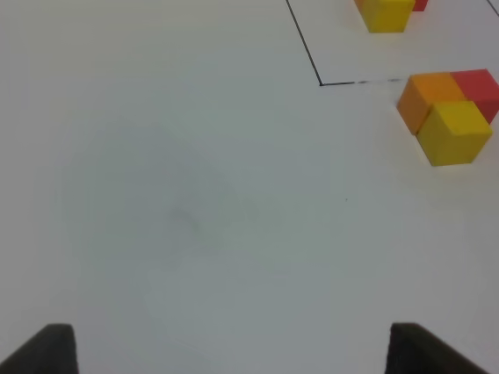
(1) What's the yellow block @ (455, 133)'s width?
Solution: Approximately 63 mm.
(2) What is the distance between the yellow block @ (455, 133) and the red block @ (478, 85), measured point to point?
Solution: Approximately 69 mm.
(3) The yellow block @ (455, 133) — depth?
Solution: Approximately 454 mm.
